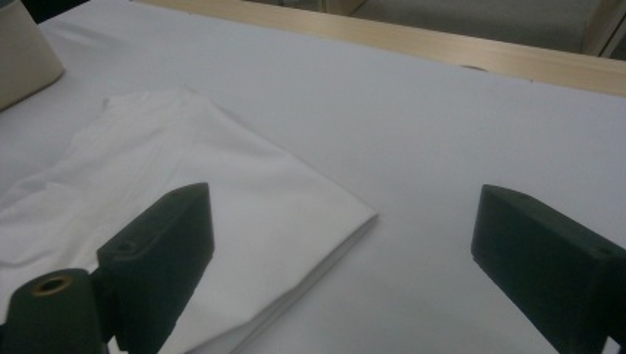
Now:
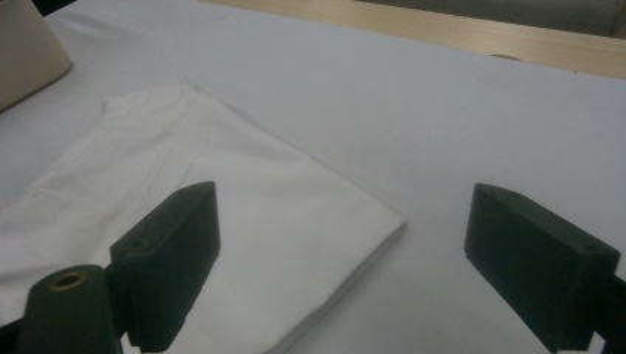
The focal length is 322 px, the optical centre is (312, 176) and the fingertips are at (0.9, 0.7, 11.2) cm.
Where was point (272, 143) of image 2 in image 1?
[259, 142]
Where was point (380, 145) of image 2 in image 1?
[359, 147]
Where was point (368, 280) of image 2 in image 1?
[340, 266]
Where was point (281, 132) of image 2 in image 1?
[268, 132]
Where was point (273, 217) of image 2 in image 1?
[258, 209]
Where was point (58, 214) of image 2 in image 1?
[53, 206]
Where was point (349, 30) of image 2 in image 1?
[333, 42]
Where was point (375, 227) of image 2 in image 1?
[349, 219]
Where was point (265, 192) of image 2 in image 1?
[251, 186]
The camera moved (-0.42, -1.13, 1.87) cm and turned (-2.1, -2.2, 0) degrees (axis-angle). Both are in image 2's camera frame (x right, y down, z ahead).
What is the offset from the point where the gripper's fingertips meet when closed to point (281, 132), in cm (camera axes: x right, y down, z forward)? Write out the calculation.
In image 1: (268, 132)
Lens distortion: small, but the parallax is too slight for a reliable depth
Depth ≈ 23.5 cm
Right of the camera = (x - centre x) * depth / focal length = (281 - 312) * 23.5 / 322 = -2.3 cm
Down from the camera = (y - centre y) * depth / focal length = (132 - 176) * 23.5 / 322 = -3.2 cm
From the fingertips = (right, down, depth) - fingertips = (-2.3, -3.2, 23.5) - (0.9, 0.7, 11.2) = (-3.2, -3.9, 12.3) cm
Is that point where the fingertips would close? no
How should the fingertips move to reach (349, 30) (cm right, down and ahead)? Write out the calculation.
In image 1: (333, 42)
Lens distortion: small
Without the rotation = (333, 42) rotated by (2.1, 2.2, 0) degrees = (346, 27)
Shift in x = 346 - 349 = -3 px, too small to triangulate
Depth ≈ 31.5 cm
Right of the camera ≈ 3.6 cm
Down from the camera ≈ -14.5 cm
From the fingertips = (right, down, depth) - fingertips = (3.6, -14.5, 31.5) - (0.9, 0.7, 11.2) = (2.7, -15.2, 20.3) cm
Is that point where the fingertips would close? no
